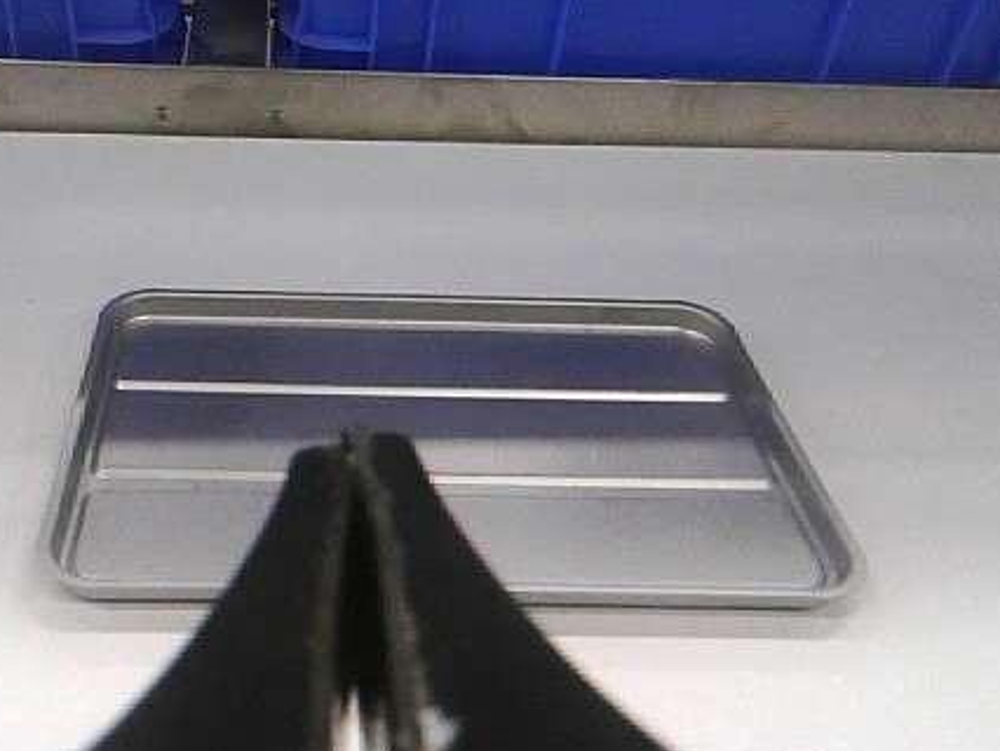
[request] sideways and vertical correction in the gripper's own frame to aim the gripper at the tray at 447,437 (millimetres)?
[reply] right by 34 millimetres, then down by 137 millimetres
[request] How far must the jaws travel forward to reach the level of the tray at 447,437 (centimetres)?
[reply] roughly 24.1 centimetres
